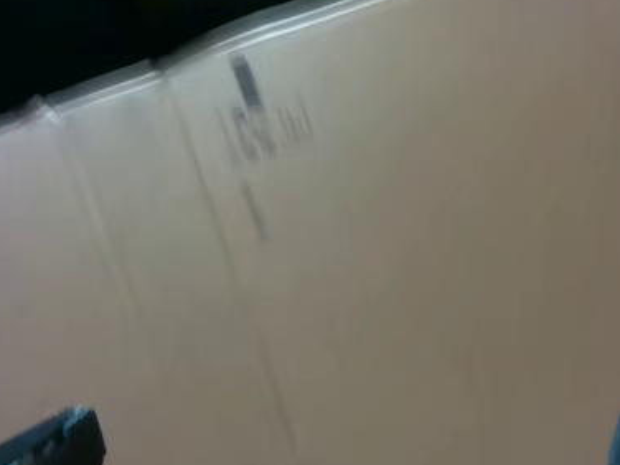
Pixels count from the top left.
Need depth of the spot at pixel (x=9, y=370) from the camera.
704 millimeters
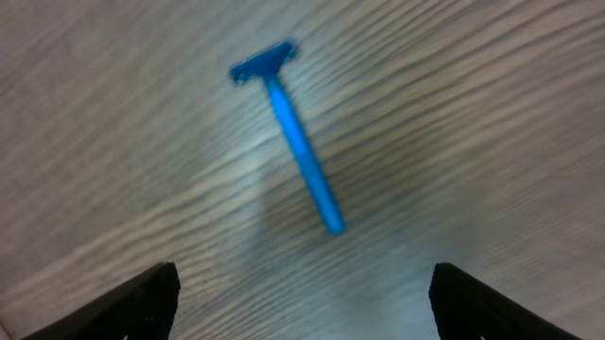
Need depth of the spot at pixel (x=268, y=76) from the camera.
169 millimeters
